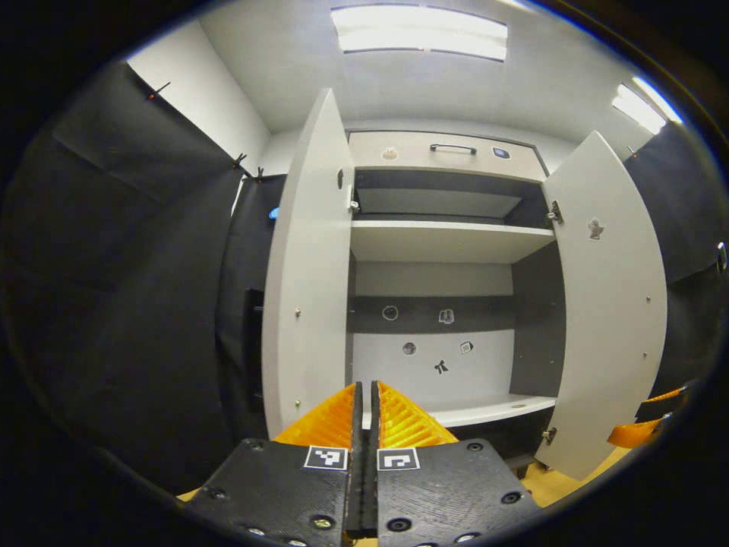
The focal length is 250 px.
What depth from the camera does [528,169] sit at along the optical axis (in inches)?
17.03

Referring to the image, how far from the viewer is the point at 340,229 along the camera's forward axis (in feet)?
1.171

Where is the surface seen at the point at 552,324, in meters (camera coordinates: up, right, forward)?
(-0.131, 0.430, 0.425)

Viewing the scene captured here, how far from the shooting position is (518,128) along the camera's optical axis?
4.924 ft

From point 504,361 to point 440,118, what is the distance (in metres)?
2.084

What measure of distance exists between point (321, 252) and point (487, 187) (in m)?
0.459

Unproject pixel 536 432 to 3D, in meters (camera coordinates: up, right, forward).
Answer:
(-0.437, 0.407, 0.348)

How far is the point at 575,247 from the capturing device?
337 millimetres

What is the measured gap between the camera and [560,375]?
1.169 feet

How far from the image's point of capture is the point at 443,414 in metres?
0.436

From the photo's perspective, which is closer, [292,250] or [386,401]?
[386,401]

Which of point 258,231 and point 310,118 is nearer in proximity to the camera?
point 310,118

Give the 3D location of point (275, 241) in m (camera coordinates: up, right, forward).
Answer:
(0.027, -0.068, 0.175)

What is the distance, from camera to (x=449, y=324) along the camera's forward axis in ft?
2.118

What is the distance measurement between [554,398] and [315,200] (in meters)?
0.623

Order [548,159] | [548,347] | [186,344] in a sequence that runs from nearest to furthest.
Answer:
[548,347] < [186,344] < [548,159]

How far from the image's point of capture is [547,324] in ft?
1.464

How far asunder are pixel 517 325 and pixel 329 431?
0.700 metres

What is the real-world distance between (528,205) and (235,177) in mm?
1051

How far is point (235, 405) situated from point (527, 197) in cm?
121.6

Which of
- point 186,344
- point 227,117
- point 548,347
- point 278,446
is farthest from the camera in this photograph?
point 227,117

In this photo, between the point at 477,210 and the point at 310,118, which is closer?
the point at 310,118

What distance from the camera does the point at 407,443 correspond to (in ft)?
0.230
